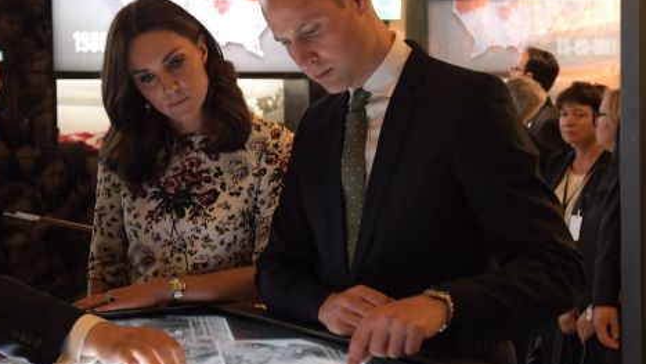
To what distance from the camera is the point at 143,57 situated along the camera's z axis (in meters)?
2.87

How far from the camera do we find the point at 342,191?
2404mm

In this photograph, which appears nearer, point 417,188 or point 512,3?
point 417,188

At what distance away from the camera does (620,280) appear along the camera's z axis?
460 cm

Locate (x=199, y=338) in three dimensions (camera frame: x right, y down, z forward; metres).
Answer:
(-0.24, 0.30, 2.33)

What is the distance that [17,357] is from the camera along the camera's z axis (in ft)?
6.70

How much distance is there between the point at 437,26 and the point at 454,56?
0.32 metres

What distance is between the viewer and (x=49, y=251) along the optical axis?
24.7 ft

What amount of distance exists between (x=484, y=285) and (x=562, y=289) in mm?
165

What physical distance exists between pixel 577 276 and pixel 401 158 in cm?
39

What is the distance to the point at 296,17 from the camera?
2.31 meters

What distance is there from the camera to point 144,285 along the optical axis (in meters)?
2.76

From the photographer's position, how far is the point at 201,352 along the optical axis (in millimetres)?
2187

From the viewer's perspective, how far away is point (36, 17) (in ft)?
24.2

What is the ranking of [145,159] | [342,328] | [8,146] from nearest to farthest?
1. [342,328]
2. [145,159]
3. [8,146]

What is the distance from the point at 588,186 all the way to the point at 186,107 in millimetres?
2624

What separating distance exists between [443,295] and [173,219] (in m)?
1.06

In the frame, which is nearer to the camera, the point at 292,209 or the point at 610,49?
the point at 292,209

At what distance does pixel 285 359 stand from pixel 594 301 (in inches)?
111

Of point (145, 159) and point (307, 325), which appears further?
point (145, 159)

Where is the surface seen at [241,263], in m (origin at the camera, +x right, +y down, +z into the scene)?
(-0.20, 0.20, 2.97)

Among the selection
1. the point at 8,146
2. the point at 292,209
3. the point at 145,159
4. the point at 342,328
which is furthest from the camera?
the point at 8,146

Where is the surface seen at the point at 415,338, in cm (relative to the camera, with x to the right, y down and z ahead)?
(15, 25, 198)
